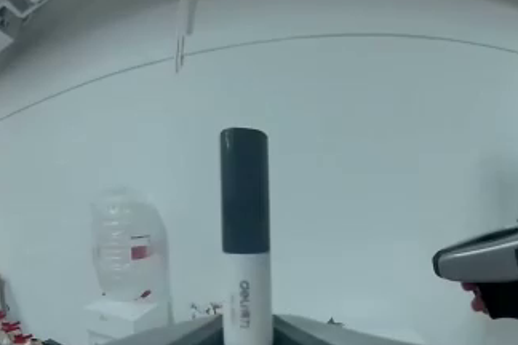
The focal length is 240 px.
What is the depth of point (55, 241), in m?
1.34
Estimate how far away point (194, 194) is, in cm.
113.1
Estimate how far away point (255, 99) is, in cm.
109.8
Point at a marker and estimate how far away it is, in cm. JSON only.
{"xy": [242, 146], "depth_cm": 8.3}
